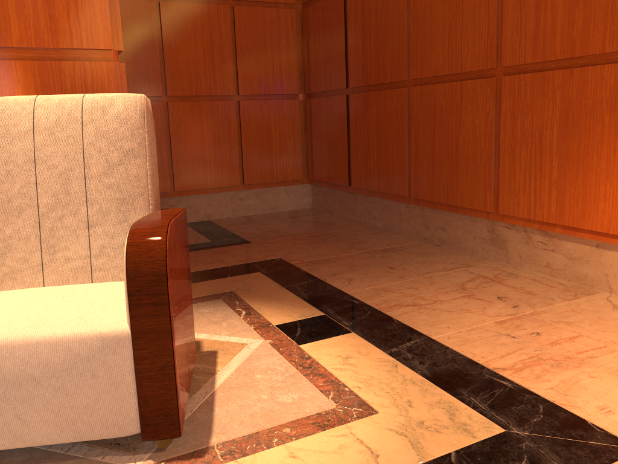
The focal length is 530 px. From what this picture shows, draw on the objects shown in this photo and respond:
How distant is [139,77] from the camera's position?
433 cm

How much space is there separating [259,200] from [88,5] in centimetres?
297

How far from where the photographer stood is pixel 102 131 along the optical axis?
169 centimetres

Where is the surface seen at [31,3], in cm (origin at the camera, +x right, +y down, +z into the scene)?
(-107, -80, 206)

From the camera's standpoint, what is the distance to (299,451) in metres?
1.40

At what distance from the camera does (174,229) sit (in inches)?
59.6

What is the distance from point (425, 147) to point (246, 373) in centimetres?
218

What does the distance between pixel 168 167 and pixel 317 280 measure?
2.21 meters

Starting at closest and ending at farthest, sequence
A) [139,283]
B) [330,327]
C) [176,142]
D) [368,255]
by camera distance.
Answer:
[139,283] < [330,327] < [368,255] < [176,142]

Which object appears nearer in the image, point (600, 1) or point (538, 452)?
point (538, 452)

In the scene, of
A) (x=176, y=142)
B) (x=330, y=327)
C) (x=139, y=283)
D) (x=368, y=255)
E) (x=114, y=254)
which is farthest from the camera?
(x=176, y=142)

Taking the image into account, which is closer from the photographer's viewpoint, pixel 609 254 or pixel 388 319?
pixel 388 319

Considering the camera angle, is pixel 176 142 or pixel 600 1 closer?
pixel 600 1

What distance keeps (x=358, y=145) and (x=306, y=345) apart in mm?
2472

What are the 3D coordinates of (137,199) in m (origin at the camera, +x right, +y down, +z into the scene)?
(-0.55, -0.04, 1.72)

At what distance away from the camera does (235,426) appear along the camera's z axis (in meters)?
1.52

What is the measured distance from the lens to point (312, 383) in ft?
5.77

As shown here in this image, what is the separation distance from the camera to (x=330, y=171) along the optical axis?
473cm

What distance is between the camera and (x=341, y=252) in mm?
3467

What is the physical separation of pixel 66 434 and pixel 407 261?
7.18 feet

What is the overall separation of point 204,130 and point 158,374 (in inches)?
137

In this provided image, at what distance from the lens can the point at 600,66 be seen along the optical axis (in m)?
2.38

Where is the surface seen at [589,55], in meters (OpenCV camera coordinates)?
(1.27, -0.71, 2.43)
